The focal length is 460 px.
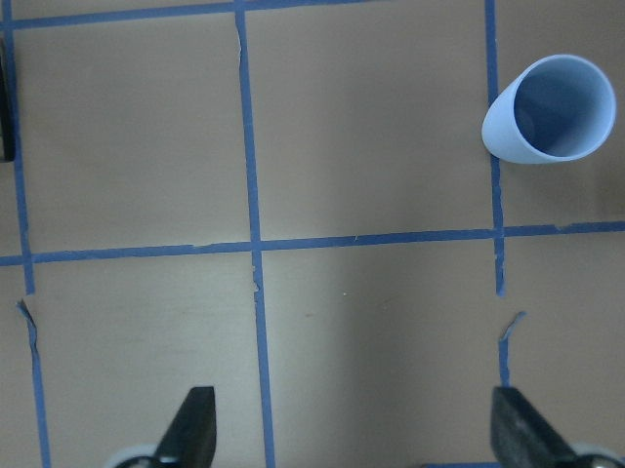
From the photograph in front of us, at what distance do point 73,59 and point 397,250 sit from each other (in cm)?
37.8

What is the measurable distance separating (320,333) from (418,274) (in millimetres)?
116

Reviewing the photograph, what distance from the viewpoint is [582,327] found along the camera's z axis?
0.451 meters

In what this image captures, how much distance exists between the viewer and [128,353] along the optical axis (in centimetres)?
47.9

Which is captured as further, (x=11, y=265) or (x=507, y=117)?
(x=11, y=265)

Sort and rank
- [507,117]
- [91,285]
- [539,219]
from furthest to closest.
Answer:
[91,285] → [539,219] → [507,117]

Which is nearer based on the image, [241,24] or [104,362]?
[241,24]

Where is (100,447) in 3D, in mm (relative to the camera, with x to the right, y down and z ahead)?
(-237, 229, 488)

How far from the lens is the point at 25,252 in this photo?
476 millimetres

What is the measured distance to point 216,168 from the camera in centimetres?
46.0

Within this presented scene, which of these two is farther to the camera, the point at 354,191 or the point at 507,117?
the point at 354,191

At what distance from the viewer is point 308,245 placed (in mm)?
461

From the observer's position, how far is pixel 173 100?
1.499 ft

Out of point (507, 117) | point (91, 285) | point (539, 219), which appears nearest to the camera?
point (507, 117)

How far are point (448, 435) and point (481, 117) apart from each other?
0.321 m

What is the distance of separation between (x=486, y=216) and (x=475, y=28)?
7.15 inches

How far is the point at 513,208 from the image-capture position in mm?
447

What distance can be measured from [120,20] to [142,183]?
0.163m

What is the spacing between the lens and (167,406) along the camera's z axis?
481 millimetres

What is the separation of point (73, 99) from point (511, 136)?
0.416 metres

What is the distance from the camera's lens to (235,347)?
0.473m

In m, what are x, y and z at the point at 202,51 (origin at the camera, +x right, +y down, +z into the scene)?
(-0.117, -0.181, 0.452)

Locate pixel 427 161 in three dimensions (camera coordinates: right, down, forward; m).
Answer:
(0.105, -0.071, 0.449)
